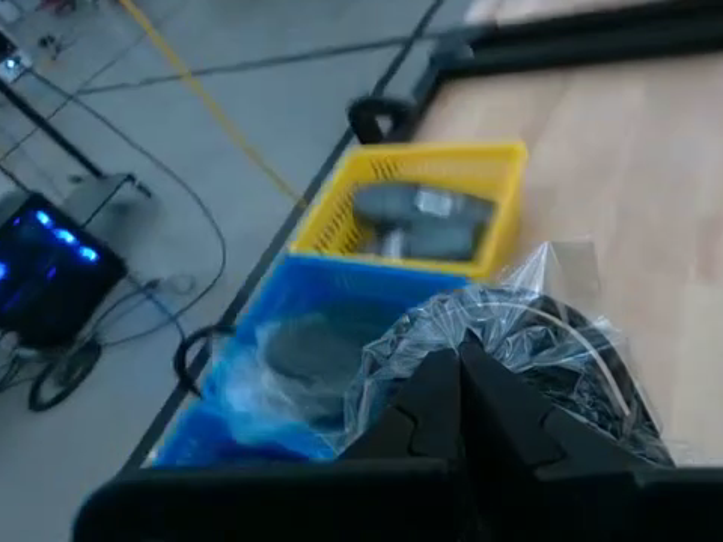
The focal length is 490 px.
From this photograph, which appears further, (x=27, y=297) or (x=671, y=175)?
(x=27, y=297)

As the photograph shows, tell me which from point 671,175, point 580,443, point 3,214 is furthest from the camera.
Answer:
point 3,214

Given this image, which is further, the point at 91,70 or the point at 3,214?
the point at 91,70

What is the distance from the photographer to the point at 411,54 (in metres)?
2.497

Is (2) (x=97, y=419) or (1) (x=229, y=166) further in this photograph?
(1) (x=229, y=166)

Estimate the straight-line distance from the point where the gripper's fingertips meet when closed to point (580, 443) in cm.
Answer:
4.8

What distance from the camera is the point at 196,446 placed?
12.20 inches

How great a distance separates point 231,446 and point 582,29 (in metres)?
0.469

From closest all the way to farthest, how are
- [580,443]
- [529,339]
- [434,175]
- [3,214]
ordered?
[580,443], [529,339], [434,175], [3,214]

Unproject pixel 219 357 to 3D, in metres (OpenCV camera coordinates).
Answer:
(-0.086, 0.053, 0.308)

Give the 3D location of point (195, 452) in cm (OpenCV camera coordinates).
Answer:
(-10.2, 11.2, 30.9)

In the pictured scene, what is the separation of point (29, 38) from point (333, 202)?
18.564 ft

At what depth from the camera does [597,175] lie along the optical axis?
347 millimetres

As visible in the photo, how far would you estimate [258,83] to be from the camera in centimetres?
308.8

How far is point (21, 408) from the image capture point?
2005mm

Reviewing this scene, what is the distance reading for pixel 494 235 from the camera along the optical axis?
0.295 metres

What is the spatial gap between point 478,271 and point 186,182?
259.3 centimetres

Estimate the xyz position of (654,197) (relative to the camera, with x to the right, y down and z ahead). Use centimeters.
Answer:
(19.9, -5.0, 31.2)

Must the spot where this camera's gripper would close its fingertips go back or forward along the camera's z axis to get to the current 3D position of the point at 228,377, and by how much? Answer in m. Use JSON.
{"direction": "forward", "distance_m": 0.183}

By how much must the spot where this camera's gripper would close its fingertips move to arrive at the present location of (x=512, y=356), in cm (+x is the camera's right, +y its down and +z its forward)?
(1.7, 0.1, 1.3)

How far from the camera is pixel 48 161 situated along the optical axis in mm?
3131

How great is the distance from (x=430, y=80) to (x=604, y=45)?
170mm

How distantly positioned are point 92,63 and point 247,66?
217.0 cm

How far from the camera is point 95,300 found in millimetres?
2232

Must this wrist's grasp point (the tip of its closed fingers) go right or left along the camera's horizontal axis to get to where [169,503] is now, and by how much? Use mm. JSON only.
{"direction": "left", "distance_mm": 35}

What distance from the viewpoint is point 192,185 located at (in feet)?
8.463

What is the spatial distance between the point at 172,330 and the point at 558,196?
177.6 centimetres
